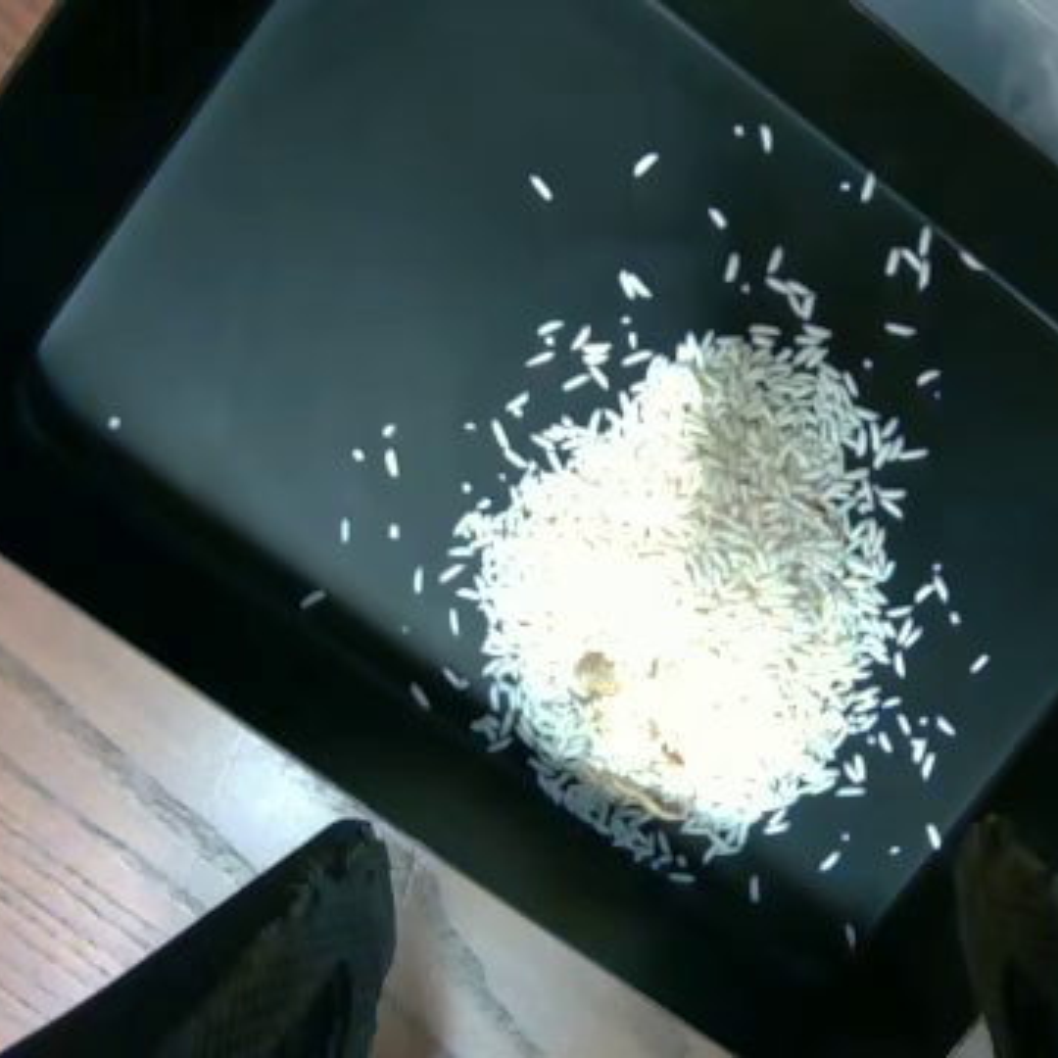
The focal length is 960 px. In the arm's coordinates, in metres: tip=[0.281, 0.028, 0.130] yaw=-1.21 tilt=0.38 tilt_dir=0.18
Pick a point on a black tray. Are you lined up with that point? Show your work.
Black tray: pixel (192, 295)
Going straight down, the gripper lands at: (626, 623)
Gap right in the picture ≈ -0.101 m
Gap up in the picture ≈ 0.076 m
Picture right, in the arm's axes = (cos(yaw), sin(yaw)) = (cos(-1.21), sin(-1.21)) = (0.353, -0.936)
Picture up, in the arm's axes = (-sin(yaw), cos(yaw)) = (0.936, 0.353)
Move = gap right × picture right + gap up × picture up = -0.101 × (0.353, -0.936) + 0.076 × (0.936, 0.353) = (0.035, 0.121) m
New position = tip + move = (0.281, 0.028) + (0.035, 0.121) = (0.316, 0.149) m
Distance to move = √(0.035² + 0.121²) = 0.126 m
Lined up (within 0.02 m)? 0.126 ≥ 0.02, so no
